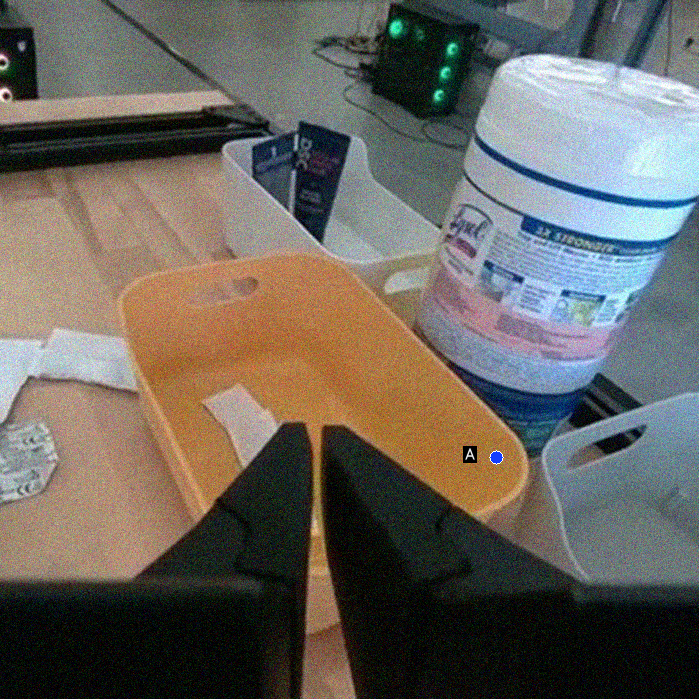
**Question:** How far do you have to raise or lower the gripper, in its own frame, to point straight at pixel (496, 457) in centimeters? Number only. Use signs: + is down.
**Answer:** +9.6

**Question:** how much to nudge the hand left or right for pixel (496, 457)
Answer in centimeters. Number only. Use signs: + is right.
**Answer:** +9.8

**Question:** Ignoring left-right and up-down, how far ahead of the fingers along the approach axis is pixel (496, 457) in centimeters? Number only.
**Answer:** 16.0

